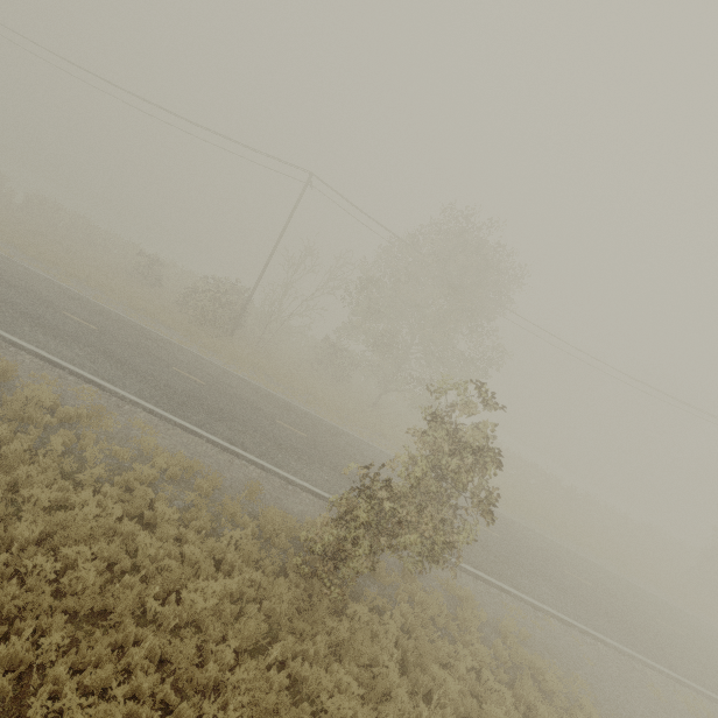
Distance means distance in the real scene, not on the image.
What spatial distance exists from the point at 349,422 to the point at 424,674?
1435 centimetres

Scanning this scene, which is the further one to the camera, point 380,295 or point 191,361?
point 380,295

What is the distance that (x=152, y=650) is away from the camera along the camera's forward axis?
609 centimetres

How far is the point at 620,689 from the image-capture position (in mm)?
11610

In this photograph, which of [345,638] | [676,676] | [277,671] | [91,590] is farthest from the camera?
[676,676]

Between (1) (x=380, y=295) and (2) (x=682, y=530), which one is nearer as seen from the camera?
(1) (x=380, y=295)

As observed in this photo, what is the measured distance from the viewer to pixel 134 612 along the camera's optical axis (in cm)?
629

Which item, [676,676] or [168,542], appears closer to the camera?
[168,542]

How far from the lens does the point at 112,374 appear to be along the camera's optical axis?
1304 centimetres

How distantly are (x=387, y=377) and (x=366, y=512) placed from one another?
1980 cm

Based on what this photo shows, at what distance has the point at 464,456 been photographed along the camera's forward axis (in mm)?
8932

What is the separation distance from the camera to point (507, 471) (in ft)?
99.1

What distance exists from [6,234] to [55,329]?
12.3 metres

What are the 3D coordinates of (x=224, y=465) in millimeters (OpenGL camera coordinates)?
(-4308, -3420, -11813)

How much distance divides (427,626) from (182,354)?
1509 cm

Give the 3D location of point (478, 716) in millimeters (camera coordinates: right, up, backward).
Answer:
(2440, -7329, -7596)

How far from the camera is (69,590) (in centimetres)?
631

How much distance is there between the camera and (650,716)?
11.2 metres

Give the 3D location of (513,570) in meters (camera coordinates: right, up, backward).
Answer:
(6.12, -8.43, -14.81)

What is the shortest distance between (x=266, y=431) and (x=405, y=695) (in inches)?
375

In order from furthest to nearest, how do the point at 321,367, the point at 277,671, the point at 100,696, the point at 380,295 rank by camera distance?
1. the point at 321,367
2. the point at 380,295
3. the point at 277,671
4. the point at 100,696
